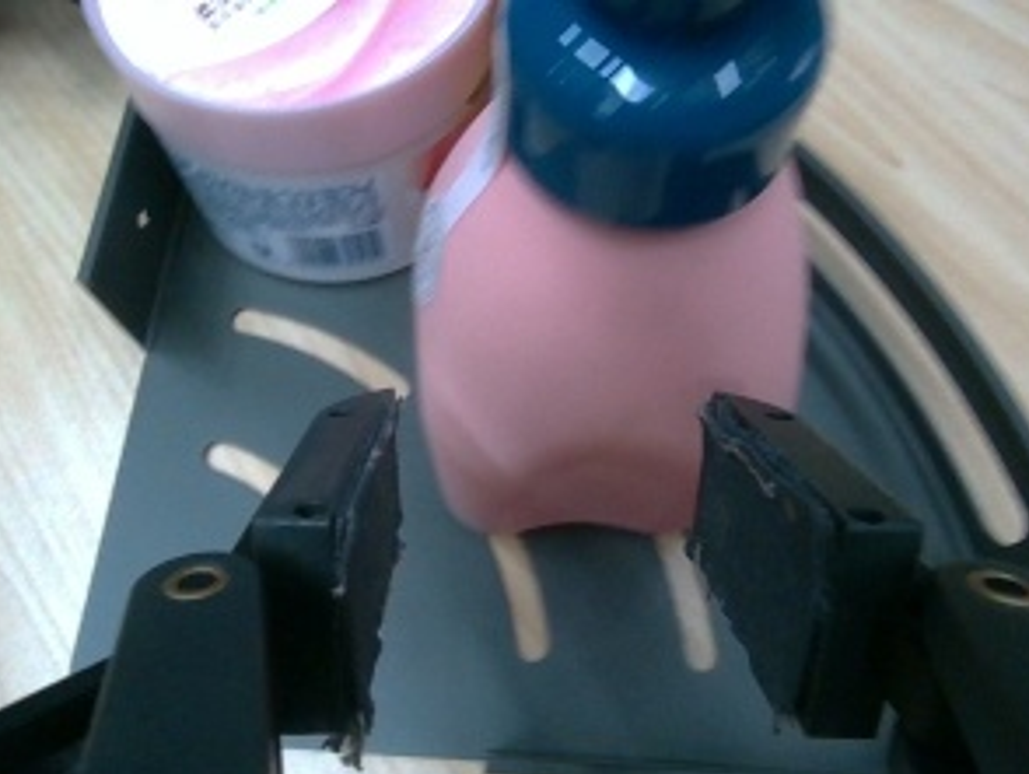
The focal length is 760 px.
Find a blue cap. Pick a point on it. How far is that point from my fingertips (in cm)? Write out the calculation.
Where the fingertips would meet: pixel (535, 463), depth ≈ 11.2 cm
Blue cap: pixel (659, 85), depth ≈ 8.8 cm
Ahead = object depth − fingertip depth = 8.8 − 11.2 = -2.4 cm
Right of the fingertips ≈ 1.3 cm
Down from the fingertips ≈ -4.5 cm
Total distance = √(ahead² + right² + down²) = √((-2.4)² + 1.3² + (-4.5)²) = 5.3 cm
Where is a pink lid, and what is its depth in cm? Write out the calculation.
Pixel: (281, 85)
Edge pixels: (131, 87), (477, 87)
Size in the image = 477 − 131 = 346 px
True size ≈ 7.6 cm
Distance from the camera = focal length × true size / size in the image = 760 × 7.6 / 346 = 16.7 cm
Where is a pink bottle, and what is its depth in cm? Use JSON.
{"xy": [614, 274], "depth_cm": 11.3}
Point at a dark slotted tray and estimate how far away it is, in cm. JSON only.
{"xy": [628, 709], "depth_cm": 17.8}
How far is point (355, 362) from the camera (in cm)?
21.3
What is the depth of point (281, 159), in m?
0.17
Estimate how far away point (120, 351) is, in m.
0.22
